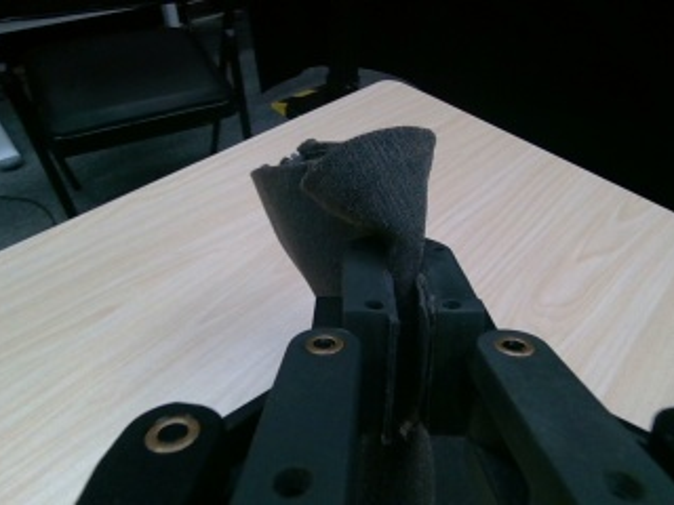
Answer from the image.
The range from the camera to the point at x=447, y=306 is 3.3 in.
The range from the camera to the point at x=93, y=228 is 16.1 in.
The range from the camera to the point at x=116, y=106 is 39.5 in.
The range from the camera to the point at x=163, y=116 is 40.8 in.
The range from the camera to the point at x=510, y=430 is 2.4 in.
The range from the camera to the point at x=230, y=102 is 42.5 in.
